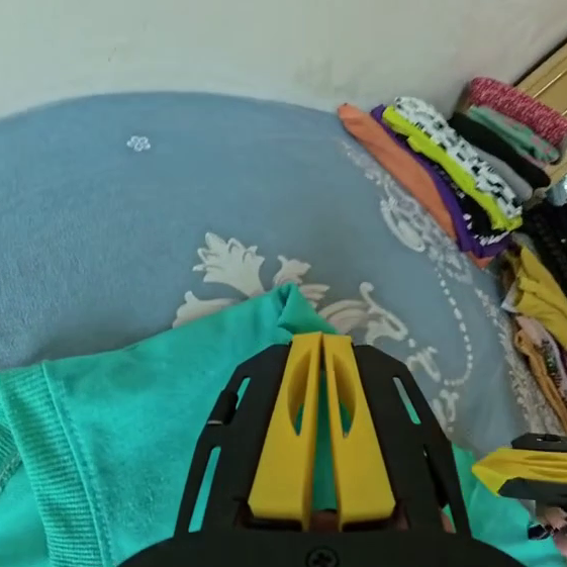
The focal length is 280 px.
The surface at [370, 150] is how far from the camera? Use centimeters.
Approx. 78.8 centimeters
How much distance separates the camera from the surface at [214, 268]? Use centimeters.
Approx. 30.8 centimeters
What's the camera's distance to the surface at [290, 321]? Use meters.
Approx. 0.278 meters
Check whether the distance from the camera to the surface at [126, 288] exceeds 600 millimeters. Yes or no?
No
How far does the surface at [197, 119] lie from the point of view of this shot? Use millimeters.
Approx. 477 millimeters
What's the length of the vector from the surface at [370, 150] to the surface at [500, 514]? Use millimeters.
Approx. 921 millimeters
